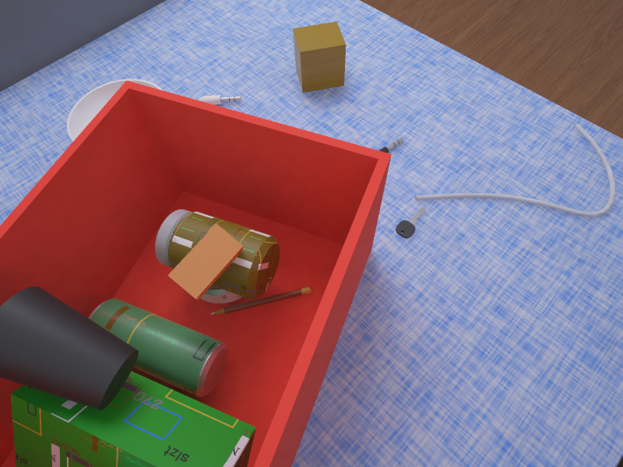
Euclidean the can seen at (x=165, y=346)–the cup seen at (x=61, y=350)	106 mm.
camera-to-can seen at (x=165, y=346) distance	383 mm.
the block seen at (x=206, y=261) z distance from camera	344 mm.
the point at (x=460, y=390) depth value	408 mm.
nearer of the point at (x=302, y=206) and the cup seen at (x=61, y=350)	The cup seen at (x=61, y=350).
